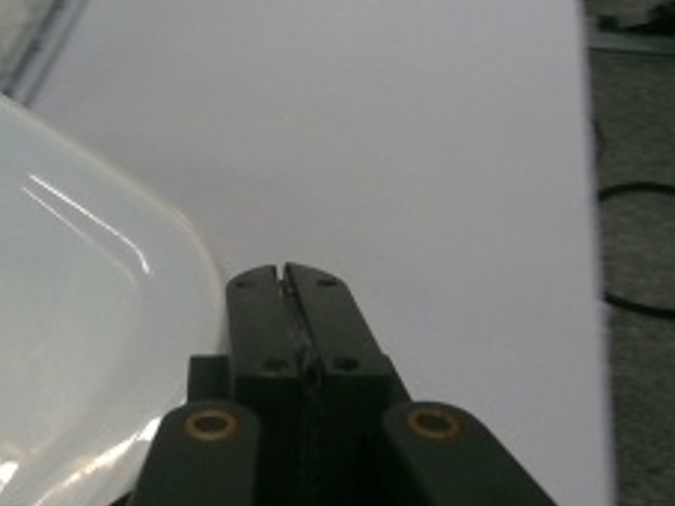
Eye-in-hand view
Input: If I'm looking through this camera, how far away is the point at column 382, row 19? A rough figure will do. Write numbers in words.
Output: Twenty-five centimetres.
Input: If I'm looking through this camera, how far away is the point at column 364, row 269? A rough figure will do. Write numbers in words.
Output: Nineteen centimetres.
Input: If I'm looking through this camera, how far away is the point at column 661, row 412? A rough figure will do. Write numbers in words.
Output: Fifty-eight centimetres.
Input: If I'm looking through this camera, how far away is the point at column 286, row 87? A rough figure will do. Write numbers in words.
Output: Twenty-three centimetres.
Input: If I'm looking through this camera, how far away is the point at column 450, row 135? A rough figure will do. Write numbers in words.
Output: Twenty-two centimetres.
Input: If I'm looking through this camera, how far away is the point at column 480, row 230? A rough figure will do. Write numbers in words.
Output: Twenty centimetres.
